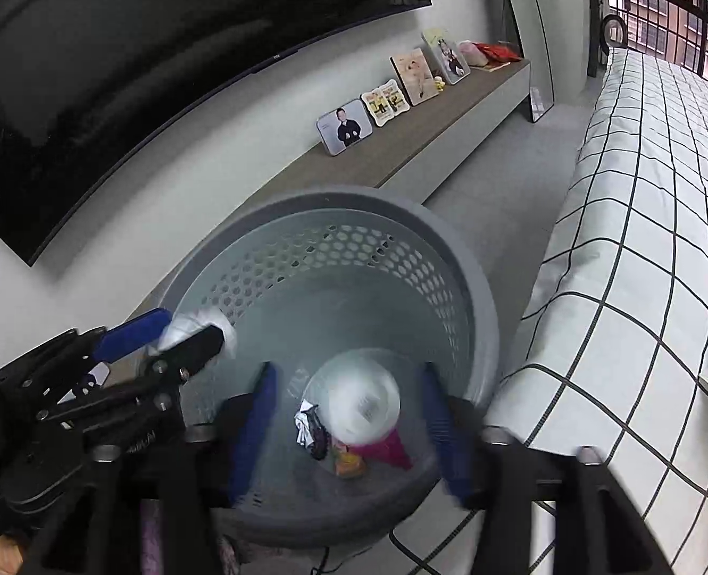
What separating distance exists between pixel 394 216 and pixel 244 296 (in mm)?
172

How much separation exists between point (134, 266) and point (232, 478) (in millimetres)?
829

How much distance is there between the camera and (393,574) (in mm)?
90

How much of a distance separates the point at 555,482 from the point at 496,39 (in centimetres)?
213.1

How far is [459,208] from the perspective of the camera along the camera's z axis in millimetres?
1144

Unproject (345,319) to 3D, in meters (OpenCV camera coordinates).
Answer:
(-0.010, 0.039, 0.392)

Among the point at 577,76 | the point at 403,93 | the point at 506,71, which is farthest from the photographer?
the point at 577,76

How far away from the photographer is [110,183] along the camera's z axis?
0.56m

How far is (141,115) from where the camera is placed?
1.579 feet

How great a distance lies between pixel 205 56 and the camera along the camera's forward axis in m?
0.51

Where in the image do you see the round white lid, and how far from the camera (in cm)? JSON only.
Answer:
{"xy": [365, 403], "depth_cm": 40.2}

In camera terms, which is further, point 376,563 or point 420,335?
point 420,335

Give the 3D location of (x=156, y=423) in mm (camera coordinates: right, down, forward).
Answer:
(-70, 48, 93)

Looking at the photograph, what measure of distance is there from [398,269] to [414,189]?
2.265ft

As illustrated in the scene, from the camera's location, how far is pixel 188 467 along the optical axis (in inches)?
2.39

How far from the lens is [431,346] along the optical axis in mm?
312

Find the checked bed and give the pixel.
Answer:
(666, 210)

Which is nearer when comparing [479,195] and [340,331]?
[340,331]

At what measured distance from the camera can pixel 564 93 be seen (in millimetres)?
1503
